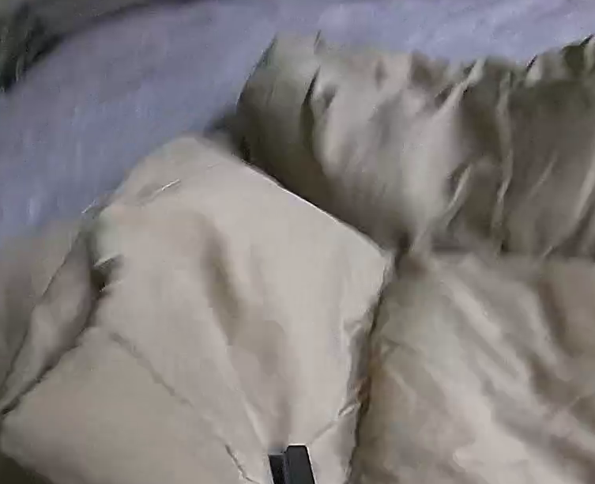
- What's the camera's distance to the spot at (509, 155), in millimetres? Tell me briefly.
- Maybe 193 mm.
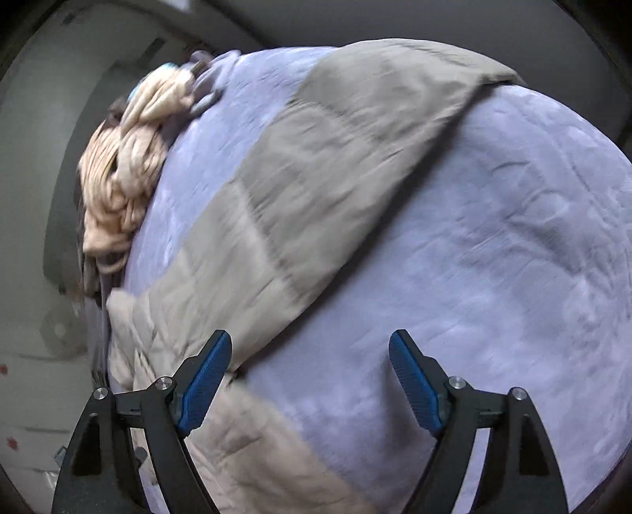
- What's the camera's distance to the spot at (189, 163), in millimetres? Tell me briefly.
- Maybe 341 mm.
